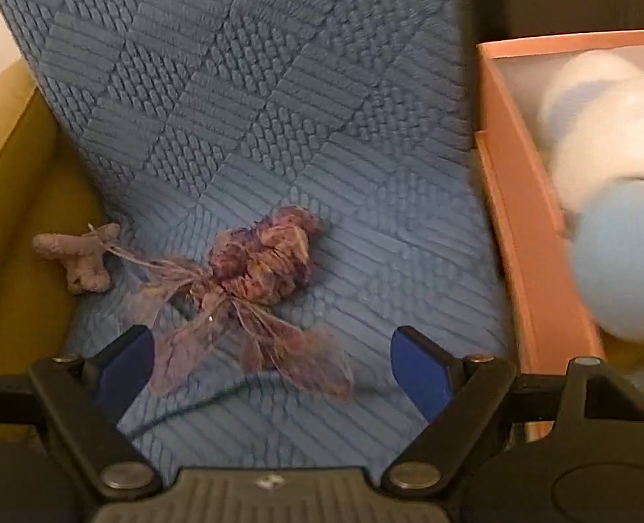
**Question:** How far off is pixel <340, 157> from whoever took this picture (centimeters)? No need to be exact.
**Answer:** 39 centimeters.

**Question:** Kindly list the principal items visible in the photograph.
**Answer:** Blue quilted fabric, gathered pinkish item, small knobbly object, orange box, gripper

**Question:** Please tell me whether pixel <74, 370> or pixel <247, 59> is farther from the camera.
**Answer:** Pixel <247, 59>.

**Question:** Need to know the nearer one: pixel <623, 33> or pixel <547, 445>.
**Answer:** Pixel <547, 445>.

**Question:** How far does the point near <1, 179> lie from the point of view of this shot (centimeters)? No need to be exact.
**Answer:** 31 centimeters.

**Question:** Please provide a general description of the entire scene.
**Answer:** A black gripper with blue pads is open above a blue, quilted textured fabric. A gathered, pinkish-brown item with sheer trailing ends lies on the fabric near a small, knobbly pinkish object. A mustard yellow surface is visible on the left, and an orange box with white and light blue soft-looking contents stands on the right.

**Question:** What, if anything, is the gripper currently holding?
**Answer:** The gripper is not holding anything.

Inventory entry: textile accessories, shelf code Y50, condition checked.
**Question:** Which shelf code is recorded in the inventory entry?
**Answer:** Y50

